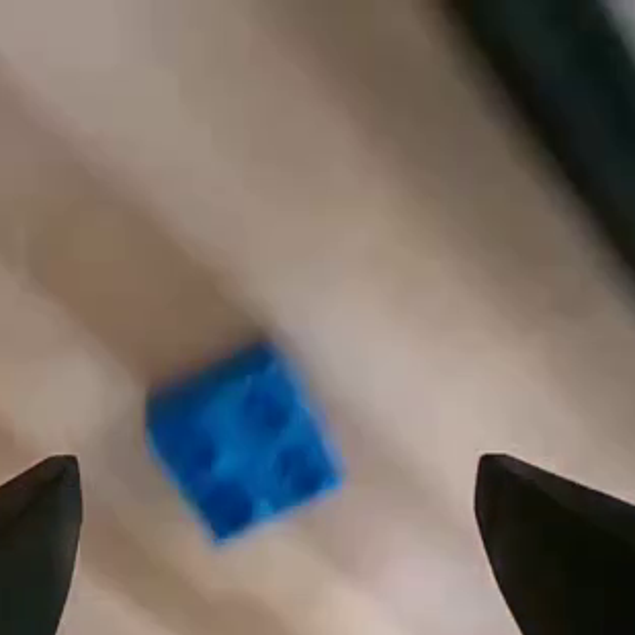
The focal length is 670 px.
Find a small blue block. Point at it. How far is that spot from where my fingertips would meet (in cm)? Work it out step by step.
Where the fingertips would meet: at (287, 481), depth ≈ 10.9 cm
Small blue block: at (236, 437), depth ≈ 13.4 cm
Ahead = object depth − fingertip depth = 13.4 − 10.9 = 2.5 cm
Right of the fingertips ≈ -0.8 cm
Down from the fingertips ≈ -0.5 cm
Straight-line distance = √(ahead² + right² + down²) = √(2.5² + (-0.8)² + (-0.5)²) = 2.7 cm
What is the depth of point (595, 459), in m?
0.169
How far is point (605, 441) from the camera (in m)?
0.167
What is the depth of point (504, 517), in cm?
9.7
